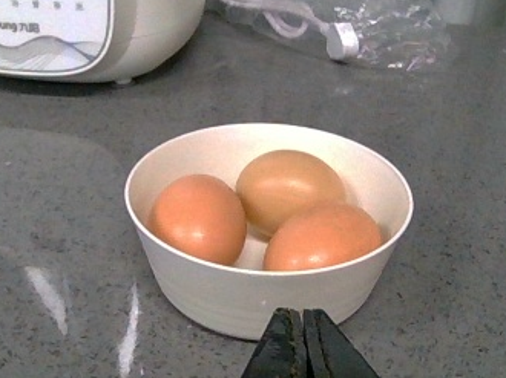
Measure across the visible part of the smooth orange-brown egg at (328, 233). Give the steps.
Real span ≈ 4.4 cm
Edges: (266, 249), (374, 222)
Span in pixels = √((374 - 266)² + (249 - 222)²) = 111 px
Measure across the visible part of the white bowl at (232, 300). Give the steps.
Real span ≈ 10.9 cm
Edges: (145, 251), (411, 197)
Span in pixels = √((411 - 145)² + (251 - 197)²) = 271 px
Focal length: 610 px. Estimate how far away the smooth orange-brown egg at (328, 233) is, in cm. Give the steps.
Depth = focal length × real span / span in pixels = 610 × 4.4 / 111 = 24.2 cm
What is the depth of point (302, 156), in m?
0.279
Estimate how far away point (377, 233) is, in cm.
24.3
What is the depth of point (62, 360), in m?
0.230
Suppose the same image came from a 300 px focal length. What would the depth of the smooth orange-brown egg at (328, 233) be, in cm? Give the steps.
Depth = focal length × real span / span in pixels = 300 × 4.4 / 111 = 11.9 cm
